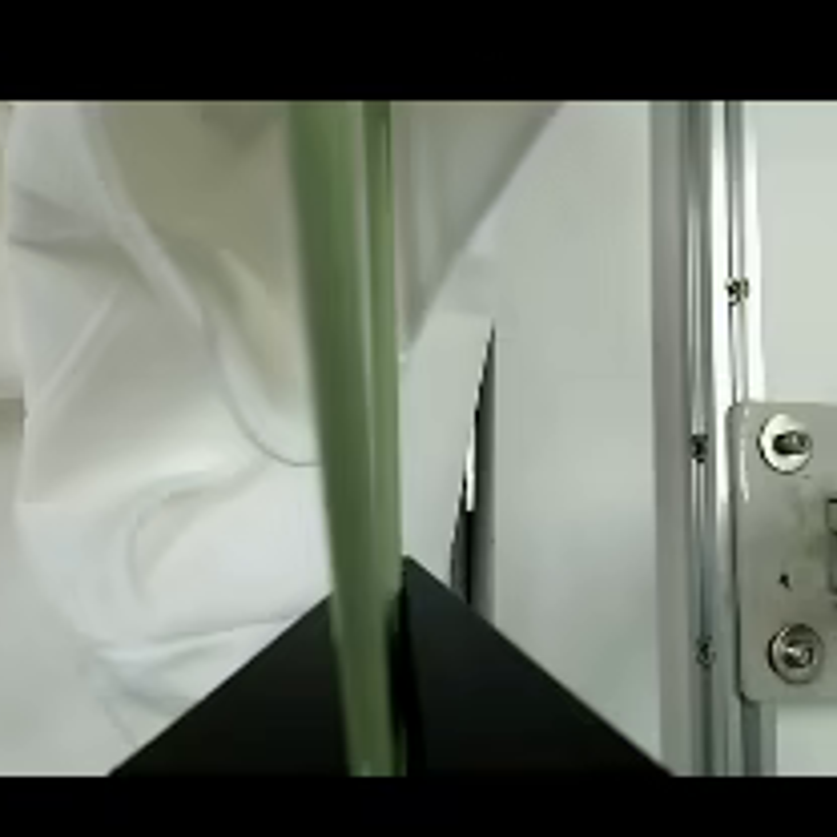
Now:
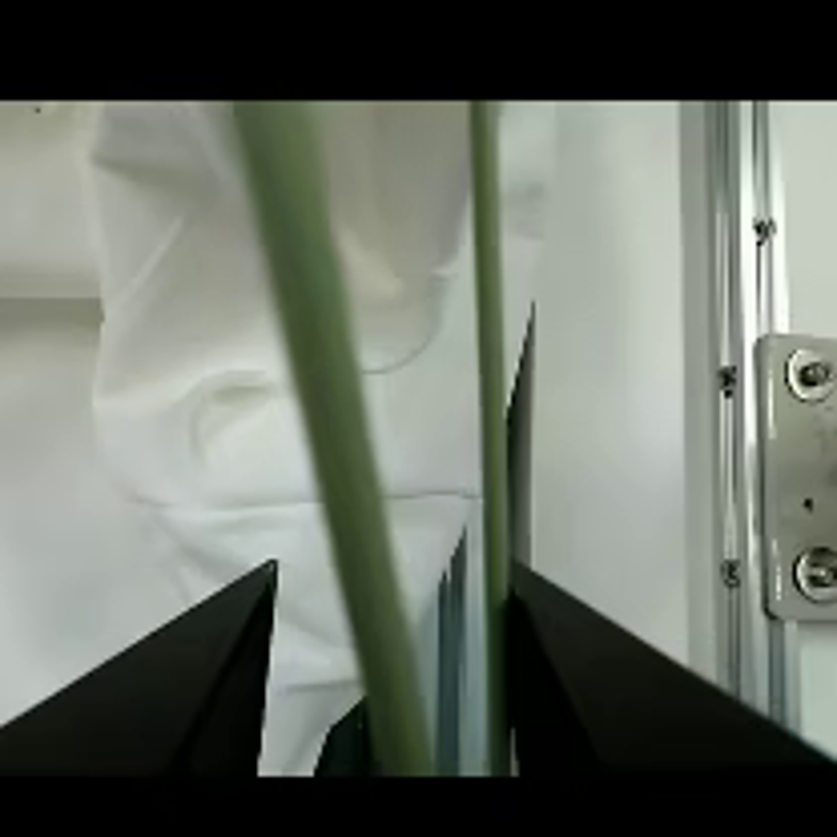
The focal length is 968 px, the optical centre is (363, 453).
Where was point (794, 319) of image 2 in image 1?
[770, 386]
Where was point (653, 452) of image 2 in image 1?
[622, 527]
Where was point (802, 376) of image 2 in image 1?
[777, 444]
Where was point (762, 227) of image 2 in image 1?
[735, 287]
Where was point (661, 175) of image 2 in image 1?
[629, 231]
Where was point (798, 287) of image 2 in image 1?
[774, 347]
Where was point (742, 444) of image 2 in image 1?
[714, 518]
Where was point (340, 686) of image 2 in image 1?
hidden
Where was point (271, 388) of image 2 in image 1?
[211, 490]
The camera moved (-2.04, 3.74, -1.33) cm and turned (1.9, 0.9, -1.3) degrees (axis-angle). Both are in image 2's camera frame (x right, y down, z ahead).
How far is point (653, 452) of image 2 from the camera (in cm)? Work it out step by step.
Match in image 1: (622, 527)
Lens distortion: small
Corrected for the turn = (622, 527) rotated by (-1.9, -0.9, 1.3) degrees = (604, 565)
Shift in y = 565 - 452 = 113 px
Pixels from centre = 565 - 453 = 112 px
Depth = (focal length * move down - pixels from centre * move ahead) / shift = (968 * 3.74 - 112 * (-1.33)) / 113 = (3620.32 - (-148.96)) / 113 = 3769.28 / 113 = 33.4 cm
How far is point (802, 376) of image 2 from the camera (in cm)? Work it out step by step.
Match in image 1: (777, 444)
Lens distortion: small
Corrected for the turn = (777, 444) rotated by (-1.9, -0.9, 1.3) degrees = (759, 485)
Shift in y = 485 - 376 = 109 px
Pixels from centre = 485 - 453 = 32 px
Depth = (focal length * move down - pixels from centre * move ahead) / shift = (968 * 3.74 - 32 * (-1.33)) / 109 = (3620.32 - (-42.56)) / 109 = 3662.88 / 109 = 33.6 cm
